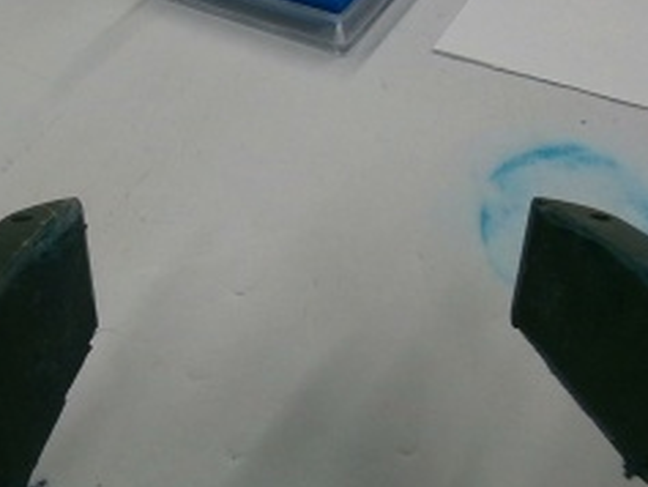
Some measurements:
The distance from the camera to pixel 384,181 is sixteen centimetres.
Comparing how far pixel 228,433 and pixel 247,39 are from the camera, the nearer is pixel 228,433.
Going straight from pixel 247,39 to pixel 635,417 covers seventeen centimetres.
Seen from the camera, pixel 146,455 lies at a depth of thirteen centimetres.
The estimated depth of pixel 285,233 from the camera is sixteen centimetres.
